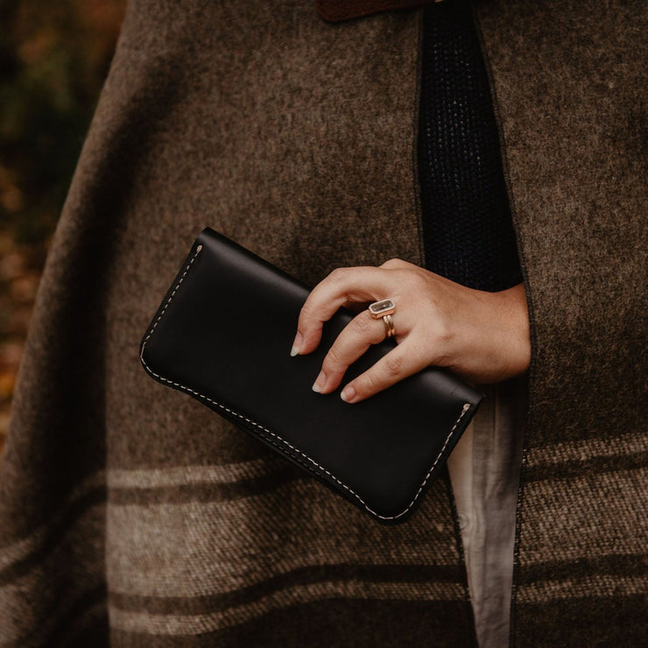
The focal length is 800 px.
1. Which sits further from the lens, the surface at <269, 118> or the gold ring at <384, 313>?
surface at <269, 118>
2. In the actual world, the gold ring at <384, 313> is how far from the black leather wallet at <274, 385> (millimeters)? A rough figure will do. Digits only.
84
3. Give the 3D distance separating the surface at <383, 457> and the surface at <350, 475>. Use millimeters. A rough figure will do. Digits only.
23
4. Estimate the true distance between the surface at <269, 118> and the surface at <598, 502>. Use millimeters. A rough figure will do. Digits only.
346
5. Is the separation between the black leather wallet and the camera under 600 mm?
Yes
6. the camera and the surface at <350, 475> less than 770 mm apart?
Yes
